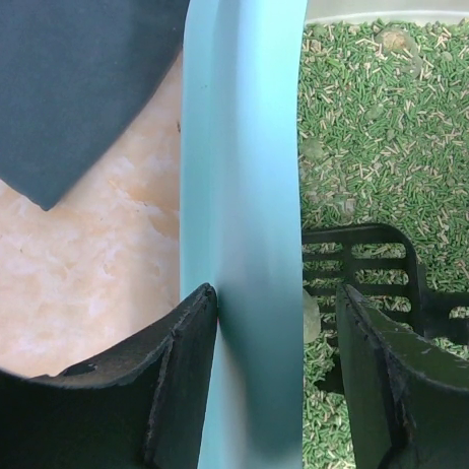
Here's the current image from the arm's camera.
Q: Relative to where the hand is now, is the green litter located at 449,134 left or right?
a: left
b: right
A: b
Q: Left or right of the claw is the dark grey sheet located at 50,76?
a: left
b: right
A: a
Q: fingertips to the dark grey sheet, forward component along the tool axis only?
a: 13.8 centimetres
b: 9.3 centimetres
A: a
